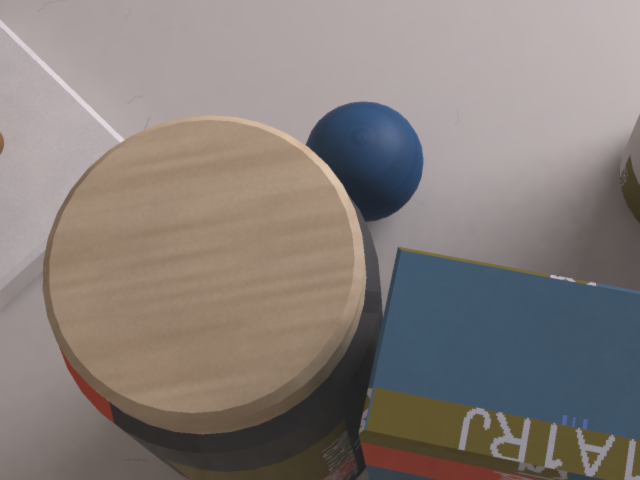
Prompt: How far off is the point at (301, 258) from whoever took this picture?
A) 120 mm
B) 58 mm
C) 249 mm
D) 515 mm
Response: C

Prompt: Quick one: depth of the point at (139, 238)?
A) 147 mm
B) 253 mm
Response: B

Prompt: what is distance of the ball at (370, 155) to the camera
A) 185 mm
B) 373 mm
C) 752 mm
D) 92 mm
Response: B

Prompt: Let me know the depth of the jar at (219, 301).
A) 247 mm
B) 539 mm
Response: A

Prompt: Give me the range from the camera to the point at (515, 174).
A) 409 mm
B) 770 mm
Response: A

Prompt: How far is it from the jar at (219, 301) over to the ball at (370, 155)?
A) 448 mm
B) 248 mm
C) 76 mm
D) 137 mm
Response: D

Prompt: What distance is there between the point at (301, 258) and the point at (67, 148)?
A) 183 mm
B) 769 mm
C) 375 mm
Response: A

